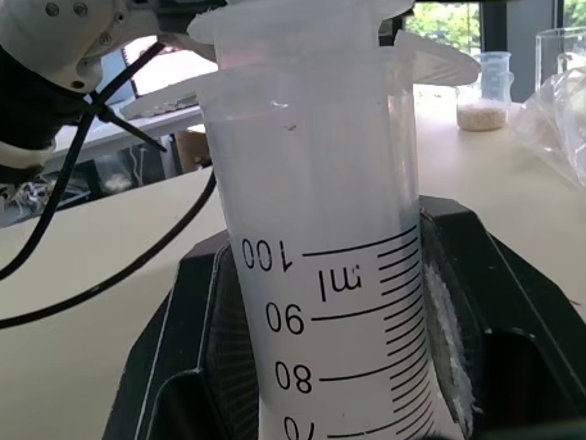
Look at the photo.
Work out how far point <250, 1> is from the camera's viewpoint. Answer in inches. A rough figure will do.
About 3 inches.
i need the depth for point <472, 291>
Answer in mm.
Around 66 millimetres.
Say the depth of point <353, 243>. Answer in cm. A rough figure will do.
It's about 7 centimetres away.
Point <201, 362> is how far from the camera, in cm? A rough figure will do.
Point <201, 362> sits about 6 centimetres away.
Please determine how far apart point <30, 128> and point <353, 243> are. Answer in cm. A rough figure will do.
22 centimetres or so.
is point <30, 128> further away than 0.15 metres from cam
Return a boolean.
true
